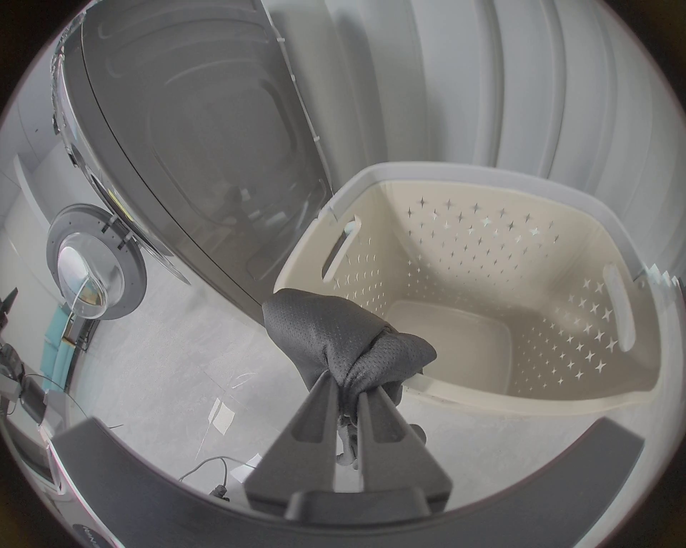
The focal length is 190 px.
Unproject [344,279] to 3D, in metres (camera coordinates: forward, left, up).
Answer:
(0.255, -0.001, -0.008)

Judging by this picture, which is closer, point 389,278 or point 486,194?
point 486,194

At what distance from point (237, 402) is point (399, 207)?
64.2 cm

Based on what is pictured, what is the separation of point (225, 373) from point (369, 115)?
35.00 inches

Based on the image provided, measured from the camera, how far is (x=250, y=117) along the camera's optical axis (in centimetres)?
23.1

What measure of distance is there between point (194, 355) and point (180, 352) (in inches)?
4.33

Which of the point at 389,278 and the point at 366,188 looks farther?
the point at 389,278

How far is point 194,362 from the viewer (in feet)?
1.772

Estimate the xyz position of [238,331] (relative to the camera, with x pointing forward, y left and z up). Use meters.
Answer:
(0.579, 0.369, -0.204)

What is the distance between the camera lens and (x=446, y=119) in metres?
0.372

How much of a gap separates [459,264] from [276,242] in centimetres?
35.9

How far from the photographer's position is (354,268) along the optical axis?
272mm

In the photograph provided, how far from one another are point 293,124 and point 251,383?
666 millimetres

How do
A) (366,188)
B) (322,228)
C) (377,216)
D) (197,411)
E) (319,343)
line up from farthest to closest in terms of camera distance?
(197,411) → (377,216) → (366,188) → (322,228) → (319,343)

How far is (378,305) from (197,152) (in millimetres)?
416

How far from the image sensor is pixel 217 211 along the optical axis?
231 mm

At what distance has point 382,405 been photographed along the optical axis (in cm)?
6.2

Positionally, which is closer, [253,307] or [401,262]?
[253,307]

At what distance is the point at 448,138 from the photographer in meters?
0.408

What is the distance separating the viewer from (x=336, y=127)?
47.1 cm

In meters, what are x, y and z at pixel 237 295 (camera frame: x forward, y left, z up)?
(0.286, 0.181, -0.037)

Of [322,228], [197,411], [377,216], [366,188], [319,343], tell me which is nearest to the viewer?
[319,343]

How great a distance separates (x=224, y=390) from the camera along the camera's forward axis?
0.454 m
